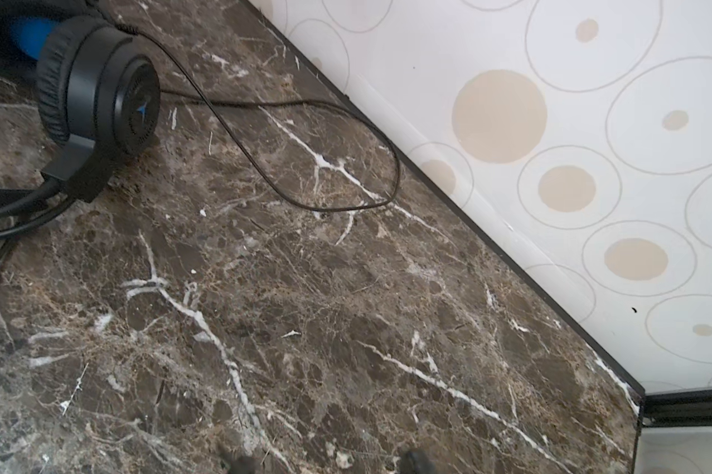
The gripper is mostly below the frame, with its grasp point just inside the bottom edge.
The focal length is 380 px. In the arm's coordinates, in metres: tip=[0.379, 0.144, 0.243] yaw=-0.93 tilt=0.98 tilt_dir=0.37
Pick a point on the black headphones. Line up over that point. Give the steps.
Black headphones: pixel (97, 89)
Spot straight below the gripper: (213, 462)
Error right in the picture ≈ -0.120 m
Error up in the picture ≈ 0.220 m
Picture right, in the arm's axes = (cos(yaw), sin(yaw)) = (cos(-0.93), sin(-0.93)) = (0.598, -0.802)
Picture up, in the arm's axes = (-sin(yaw), cos(yaw)) = (0.802, 0.598)
Move = error right · picture right + error up · picture up = -0.120 · (0.598, -0.802) + 0.220 · (0.802, 0.598) = (0.105, 0.228) m
New position = tip + move = (0.379, 0.144) + (0.105, 0.228) = (0.484, 0.372) m
Length of the move = √(0.105² + 0.228²) = 0.251 m
Lined up before moving (within 0.02 m)? 0.251 ≥ 0.02, so no
